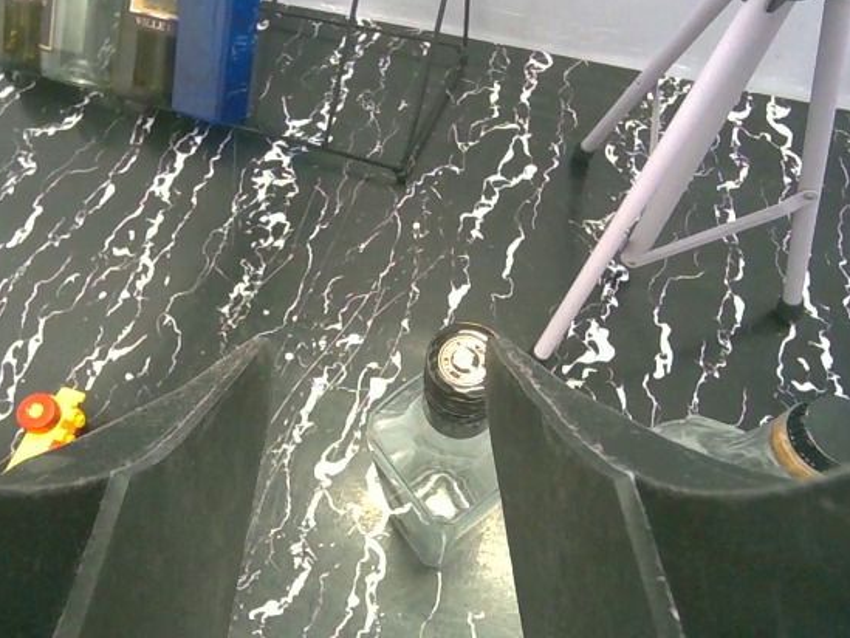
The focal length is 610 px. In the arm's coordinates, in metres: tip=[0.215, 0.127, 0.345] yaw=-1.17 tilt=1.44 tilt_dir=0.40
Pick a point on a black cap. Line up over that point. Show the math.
Black cap: at (832, 429)
Where the gripper would land: (397, 498)
Offset right in the image ≈ 0.158 m
Offset up in the image ≈ 0.004 m
Image right, in the arm's axes = (cos(yaw), sin(yaw)) = (cos(-1.17), sin(-1.17)) = (0.390, -0.921)
Image up, in the arm's axes = (-sin(yaw), cos(yaw)) = (0.921, 0.390)
Move = offset right * image right + offset up * image up = 0.158 * (0.390, -0.921) + 0.004 * (0.921, 0.390) = (0.065, -0.144) m
Target = tip + move = (0.215, 0.127) + (0.065, -0.144) = (0.280, -0.017) m
Length of the move = sqrt(0.065^2 + (-0.144)^2) = 0.158 m
Lined up before the move (within 0.02 m)? 0.158 >= 0.02, so no
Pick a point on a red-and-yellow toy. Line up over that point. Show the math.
Red-and-yellow toy: at (50, 420)
Where the gripper would land: (397, 498)
Offset right in the image ≈ -0.250 m
Offset up in the image ≈ 0.080 m
Image right, in the arm's axes = (cos(yaw), sin(yaw)) = (cos(-1.17), sin(-1.17)) = (0.390, -0.921)
Image up, in the arm's axes = (-sin(yaw), cos(yaw)) = (0.921, 0.390)
Move = offset right * image right + offset up * image up = -0.250 * (0.390, -0.921) + 0.080 * (0.921, 0.390) = (-0.024, 0.261) m
Target = tip + move = (0.215, 0.127) + (-0.024, 0.261) = (0.191, 0.388) m
Length of the move = sqrt((-0.024)^2 + 0.261^2) = 0.262 m
Lined up before the move (within 0.02 m)? 0.262 >= 0.02, so no
